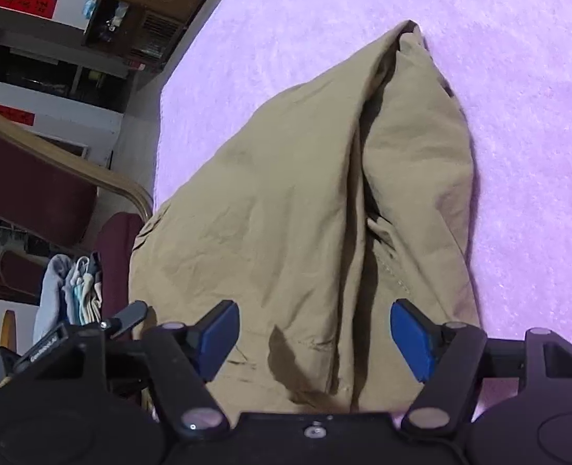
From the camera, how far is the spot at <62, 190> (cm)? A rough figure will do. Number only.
58
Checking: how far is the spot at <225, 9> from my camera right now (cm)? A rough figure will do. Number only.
45
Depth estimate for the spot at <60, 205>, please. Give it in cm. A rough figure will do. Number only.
62
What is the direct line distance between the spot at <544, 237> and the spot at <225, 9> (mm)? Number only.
482
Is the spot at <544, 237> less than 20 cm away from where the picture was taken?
yes
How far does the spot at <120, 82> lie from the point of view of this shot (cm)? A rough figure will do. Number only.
380
